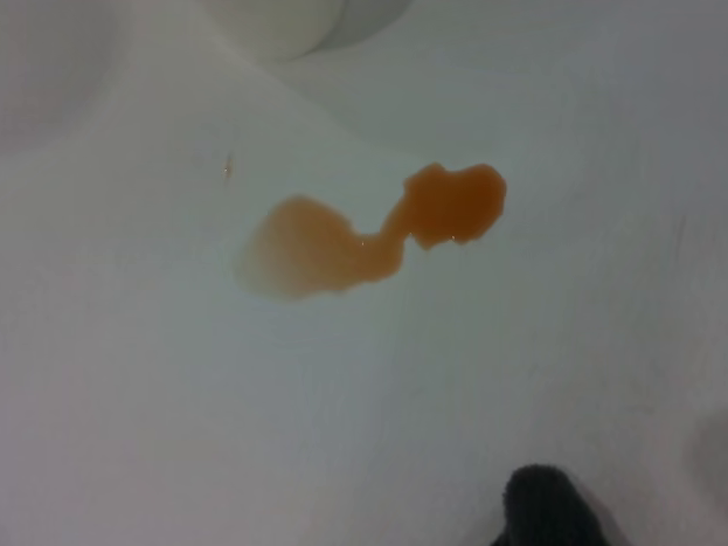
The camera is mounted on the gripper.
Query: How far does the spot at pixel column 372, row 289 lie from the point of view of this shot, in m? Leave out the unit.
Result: 0.228
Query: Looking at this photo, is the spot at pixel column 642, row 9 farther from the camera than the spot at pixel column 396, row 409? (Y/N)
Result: Y
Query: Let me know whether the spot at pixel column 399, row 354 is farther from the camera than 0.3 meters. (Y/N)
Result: N
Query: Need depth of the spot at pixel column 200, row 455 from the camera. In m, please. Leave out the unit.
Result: 0.219
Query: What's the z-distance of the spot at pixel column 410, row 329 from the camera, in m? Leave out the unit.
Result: 0.222
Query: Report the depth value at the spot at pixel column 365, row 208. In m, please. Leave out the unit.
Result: 0.238
